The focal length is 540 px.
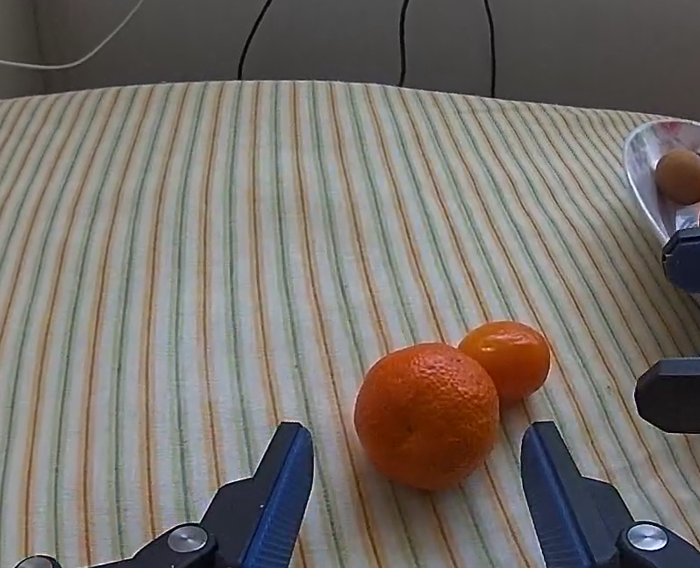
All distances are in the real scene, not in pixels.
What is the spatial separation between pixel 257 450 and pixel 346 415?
0.091 feet

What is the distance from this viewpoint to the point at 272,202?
0.21 meters

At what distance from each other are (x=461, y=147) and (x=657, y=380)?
0.18m

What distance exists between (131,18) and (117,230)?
0.914 ft

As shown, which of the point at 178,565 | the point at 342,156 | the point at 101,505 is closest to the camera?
the point at 178,565

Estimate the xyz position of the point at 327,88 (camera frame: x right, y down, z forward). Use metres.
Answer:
(-0.013, -0.102, 0.268)

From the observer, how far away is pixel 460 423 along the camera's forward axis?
4.80 inches

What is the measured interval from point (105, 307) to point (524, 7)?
411mm

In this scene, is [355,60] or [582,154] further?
[355,60]

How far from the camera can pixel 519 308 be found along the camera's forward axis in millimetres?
185

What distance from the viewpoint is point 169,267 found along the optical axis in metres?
0.18

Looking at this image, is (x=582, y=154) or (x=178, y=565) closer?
(x=178, y=565)

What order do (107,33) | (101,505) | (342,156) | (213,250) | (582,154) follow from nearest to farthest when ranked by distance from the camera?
(101,505) → (213,250) → (342,156) → (582,154) → (107,33)

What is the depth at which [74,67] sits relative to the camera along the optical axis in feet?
1.30

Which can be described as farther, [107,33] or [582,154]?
[107,33]

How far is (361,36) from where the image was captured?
0.40m

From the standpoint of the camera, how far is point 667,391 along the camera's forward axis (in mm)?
90

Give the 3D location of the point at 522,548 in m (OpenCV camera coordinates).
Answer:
(0.044, 0.071, 0.126)

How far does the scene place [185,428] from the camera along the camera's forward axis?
142 mm

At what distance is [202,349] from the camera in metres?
0.16

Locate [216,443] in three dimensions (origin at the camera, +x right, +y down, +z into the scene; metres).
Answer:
(-0.038, 0.043, 0.140)

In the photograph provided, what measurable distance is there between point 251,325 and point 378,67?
1.064 feet

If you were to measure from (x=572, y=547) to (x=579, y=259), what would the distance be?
0.15 metres
